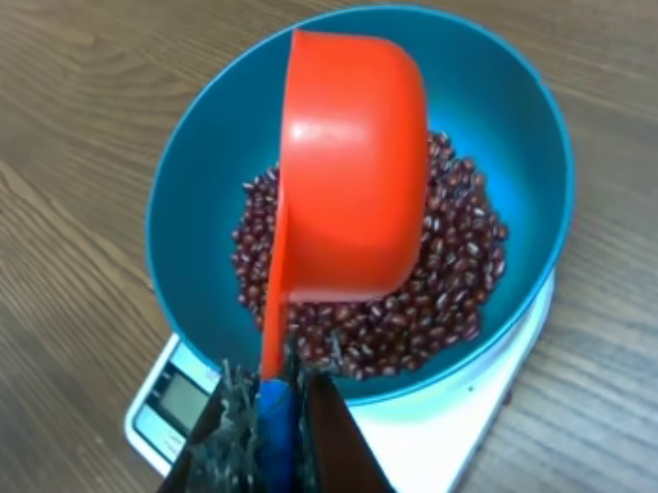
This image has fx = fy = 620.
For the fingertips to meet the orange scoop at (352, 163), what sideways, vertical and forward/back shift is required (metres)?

Right by 0.010 metres / up by 0.027 metres / forward by 0.030 metres.

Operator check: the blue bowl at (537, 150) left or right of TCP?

Right.

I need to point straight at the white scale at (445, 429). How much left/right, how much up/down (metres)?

Right by 0.063 metres / down by 0.131 metres.

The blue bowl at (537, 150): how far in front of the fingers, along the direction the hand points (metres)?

Roughly 0.147 metres.

